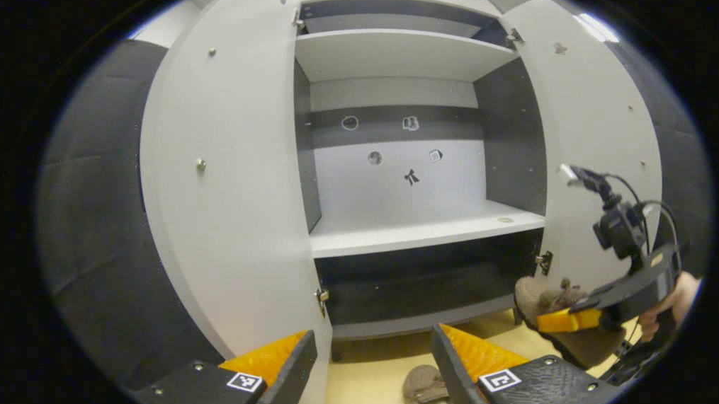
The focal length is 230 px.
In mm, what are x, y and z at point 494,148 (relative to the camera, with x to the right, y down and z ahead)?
(377, -179, 540)

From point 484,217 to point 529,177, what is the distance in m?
0.17

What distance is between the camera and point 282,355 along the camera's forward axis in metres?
0.10

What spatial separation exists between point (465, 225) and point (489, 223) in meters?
0.05

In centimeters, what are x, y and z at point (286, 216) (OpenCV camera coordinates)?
(-8.8, 1.8, 26.2)

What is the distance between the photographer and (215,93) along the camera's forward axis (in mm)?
116

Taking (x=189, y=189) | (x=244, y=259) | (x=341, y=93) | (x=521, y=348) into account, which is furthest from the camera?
(x=341, y=93)

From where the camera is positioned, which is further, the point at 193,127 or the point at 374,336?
the point at 374,336

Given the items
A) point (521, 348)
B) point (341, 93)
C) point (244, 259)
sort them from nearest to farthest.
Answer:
point (244, 259), point (521, 348), point (341, 93)

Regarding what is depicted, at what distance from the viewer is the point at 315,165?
597 mm

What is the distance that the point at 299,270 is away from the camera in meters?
0.28

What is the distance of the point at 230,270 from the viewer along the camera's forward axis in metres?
0.13

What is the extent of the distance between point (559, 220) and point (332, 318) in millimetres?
544

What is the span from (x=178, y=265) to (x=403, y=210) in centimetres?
56.1

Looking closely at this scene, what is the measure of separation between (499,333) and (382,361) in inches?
12.52

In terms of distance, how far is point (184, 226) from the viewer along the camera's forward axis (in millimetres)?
91

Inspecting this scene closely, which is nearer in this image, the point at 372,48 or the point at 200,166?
the point at 200,166

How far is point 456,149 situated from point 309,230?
461 mm

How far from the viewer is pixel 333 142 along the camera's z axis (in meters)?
0.59

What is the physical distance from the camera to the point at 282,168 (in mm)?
260

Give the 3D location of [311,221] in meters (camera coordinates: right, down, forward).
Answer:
(-0.101, 0.044, 0.461)

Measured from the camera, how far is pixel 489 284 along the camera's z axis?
45.2 cm

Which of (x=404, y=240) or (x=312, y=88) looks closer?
(x=404, y=240)
